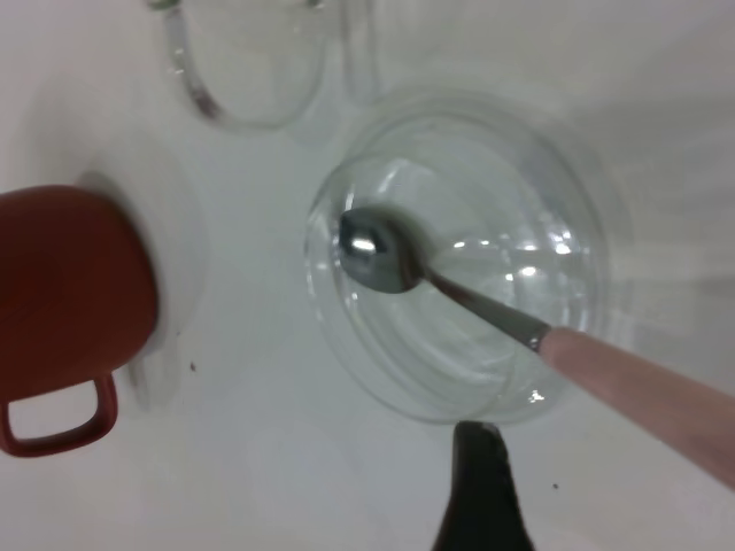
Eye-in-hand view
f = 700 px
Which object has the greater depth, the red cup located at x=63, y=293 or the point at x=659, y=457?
The red cup located at x=63, y=293.

